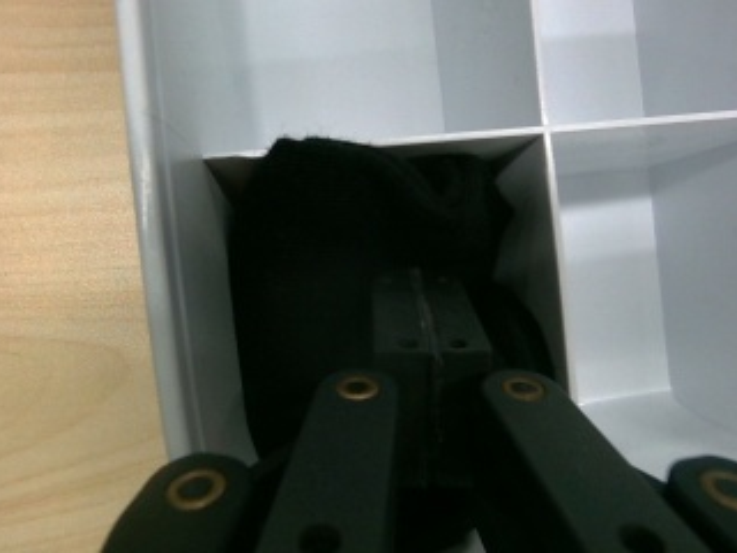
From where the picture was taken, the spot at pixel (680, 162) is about 13.7 cm away.
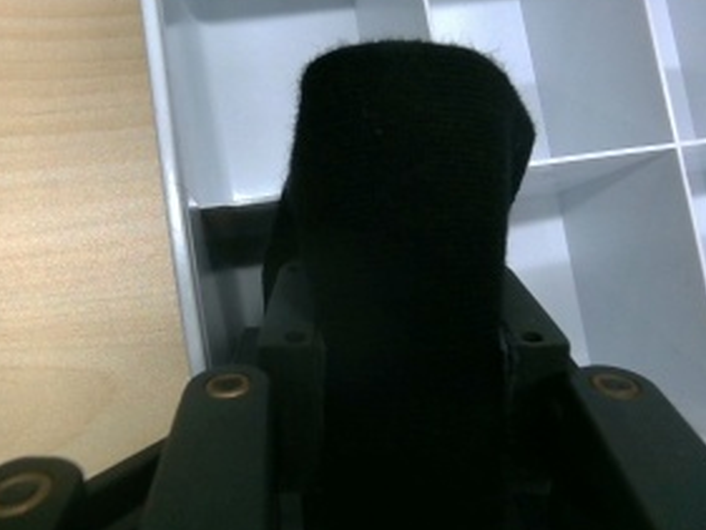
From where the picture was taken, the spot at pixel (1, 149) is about 15.7 cm away.
